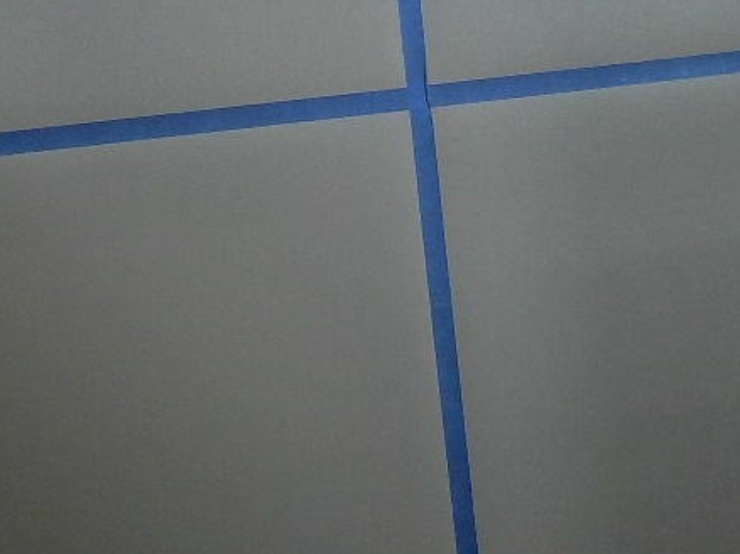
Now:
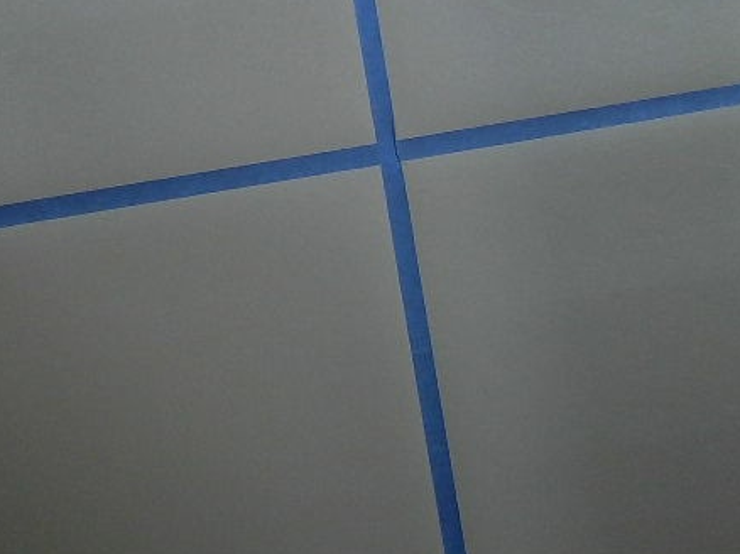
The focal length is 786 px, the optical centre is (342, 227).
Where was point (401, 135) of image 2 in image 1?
[432, 80]
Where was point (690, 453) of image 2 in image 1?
[708, 423]
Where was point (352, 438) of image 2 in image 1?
[364, 391]
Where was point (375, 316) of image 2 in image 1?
[395, 268]
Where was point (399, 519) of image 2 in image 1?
[408, 476]
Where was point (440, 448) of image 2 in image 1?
[454, 406]
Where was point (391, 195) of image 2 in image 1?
[418, 142]
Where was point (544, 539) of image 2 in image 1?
[554, 503]
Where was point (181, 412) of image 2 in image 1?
[190, 357]
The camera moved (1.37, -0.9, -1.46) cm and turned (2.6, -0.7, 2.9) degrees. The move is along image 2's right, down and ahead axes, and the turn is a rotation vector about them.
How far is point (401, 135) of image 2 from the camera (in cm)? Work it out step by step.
In image 1: (432, 80)
Lens distortion: small
Corrected for the turn = (432, 80) rotated by (-2.6, 0.7, -2.9) degrees = (434, 112)
Disparity in x = 434 - 401 = 33 px
Pixels from centre = 434 - 342 = 92 px
Depth = (focal length * move right - pixels from centre * move ahead) / disparity = (786 * 1.37 - 92 * (-1.46)) / 33 = (1076.82 - (-134.32)) / 33 = 1211.14 / 33 = 36.7 cm
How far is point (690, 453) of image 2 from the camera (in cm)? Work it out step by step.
In image 1: (708, 423)
Lens distortion: small
Corrected for the turn = (708, 423) rotated by (-2.6, 0.7, -2.9) degrees = (735, 443)
Disparity in x = 735 - 690 = 45 px
Pixels from centre = 735 - 342 = 393 px
Depth = (focal length * move right - pixels from centre * move ahead) / disparity = (786 * 1.37 - 393 * (-1.46)) / 45 = (1076.82 - (-573.78)) / 45 = 1650.6 / 45 = 36.7 cm
